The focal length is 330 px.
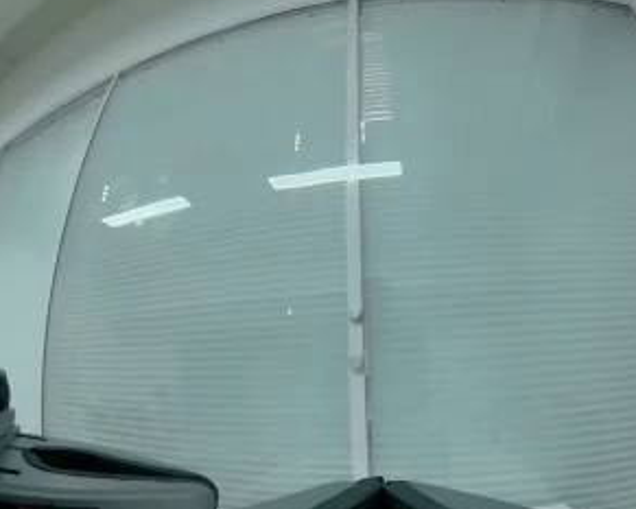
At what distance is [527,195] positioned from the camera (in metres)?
0.67

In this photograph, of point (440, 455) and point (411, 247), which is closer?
point (440, 455)

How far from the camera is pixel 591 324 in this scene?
53.1 centimetres

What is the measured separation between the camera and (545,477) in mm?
456

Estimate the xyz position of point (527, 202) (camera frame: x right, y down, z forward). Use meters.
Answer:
(0.471, -0.137, 0.666)

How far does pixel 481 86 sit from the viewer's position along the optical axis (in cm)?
81.6

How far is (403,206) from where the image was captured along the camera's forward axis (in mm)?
753

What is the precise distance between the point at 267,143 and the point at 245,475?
84.9 centimetres

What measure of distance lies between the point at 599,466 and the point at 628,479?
8.1 centimetres

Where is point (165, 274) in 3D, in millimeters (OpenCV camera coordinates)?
(-417, 44, 892)

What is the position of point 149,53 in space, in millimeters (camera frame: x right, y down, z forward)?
(-756, -893, 1363)

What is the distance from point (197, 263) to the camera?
0.87 m

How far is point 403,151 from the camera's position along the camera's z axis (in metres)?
0.81

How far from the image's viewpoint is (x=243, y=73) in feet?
3.60

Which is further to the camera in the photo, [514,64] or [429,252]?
[514,64]

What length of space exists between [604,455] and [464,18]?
130.5 cm

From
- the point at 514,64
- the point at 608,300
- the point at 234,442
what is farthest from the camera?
the point at 514,64

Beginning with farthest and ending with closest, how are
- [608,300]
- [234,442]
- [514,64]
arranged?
[514,64] > [234,442] > [608,300]

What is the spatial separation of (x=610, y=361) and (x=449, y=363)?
1.171 feet

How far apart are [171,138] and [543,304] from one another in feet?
3.86

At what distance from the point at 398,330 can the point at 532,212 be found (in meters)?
0.41

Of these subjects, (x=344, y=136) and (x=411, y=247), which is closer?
(x=411, y=247)

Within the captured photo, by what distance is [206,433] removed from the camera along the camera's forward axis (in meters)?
0.70
